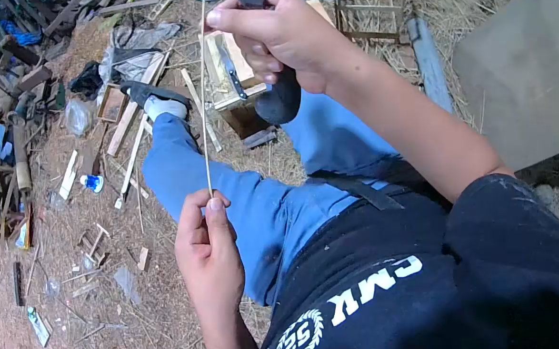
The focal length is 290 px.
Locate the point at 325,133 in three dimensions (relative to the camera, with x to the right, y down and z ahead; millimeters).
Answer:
(77, -69, 486)

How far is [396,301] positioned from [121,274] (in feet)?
3.455

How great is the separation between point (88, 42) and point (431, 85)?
156.1 cm

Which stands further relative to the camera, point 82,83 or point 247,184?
point 82,83

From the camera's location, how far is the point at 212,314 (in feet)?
0.862

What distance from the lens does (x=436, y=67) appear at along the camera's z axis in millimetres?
827

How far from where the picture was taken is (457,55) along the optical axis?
82.4 centimetres

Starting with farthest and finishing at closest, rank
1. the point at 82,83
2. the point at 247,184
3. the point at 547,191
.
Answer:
the point at 82,83 → the point at 547,191 → the point at 247,184

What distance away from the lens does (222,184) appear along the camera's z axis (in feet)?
1.827

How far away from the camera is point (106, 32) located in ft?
3.822

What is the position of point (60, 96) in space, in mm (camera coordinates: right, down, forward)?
(-1037, -364, 1065)

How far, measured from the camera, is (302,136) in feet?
1.766

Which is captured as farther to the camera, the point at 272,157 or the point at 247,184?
the point at 272,157

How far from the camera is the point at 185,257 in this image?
0.267 metres

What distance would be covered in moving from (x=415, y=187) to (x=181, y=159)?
48.5 centimetres

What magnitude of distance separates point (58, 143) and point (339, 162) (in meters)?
1.363

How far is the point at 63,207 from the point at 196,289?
4.021 ft

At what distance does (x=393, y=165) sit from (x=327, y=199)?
114mm

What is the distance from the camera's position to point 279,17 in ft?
0.718

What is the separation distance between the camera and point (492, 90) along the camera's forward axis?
0.713 metres

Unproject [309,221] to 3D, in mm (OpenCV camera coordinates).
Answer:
(44, 70, 433)

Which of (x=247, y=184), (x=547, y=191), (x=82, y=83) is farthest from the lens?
(x=82, y=83)
